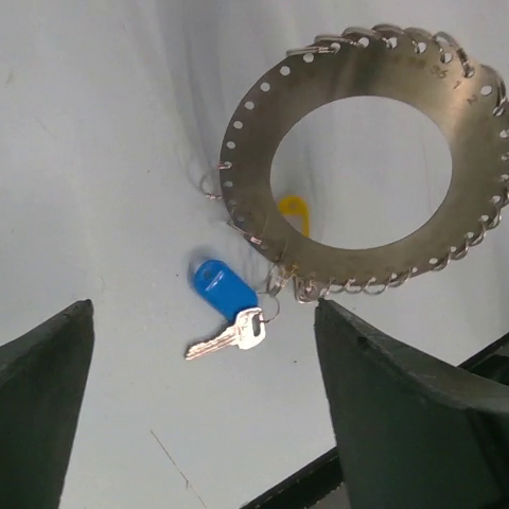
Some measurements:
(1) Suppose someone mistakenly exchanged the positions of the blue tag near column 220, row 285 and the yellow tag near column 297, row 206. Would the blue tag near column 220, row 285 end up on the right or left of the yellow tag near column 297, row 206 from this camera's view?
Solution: right
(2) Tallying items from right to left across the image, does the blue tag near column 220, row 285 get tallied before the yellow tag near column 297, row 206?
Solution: no
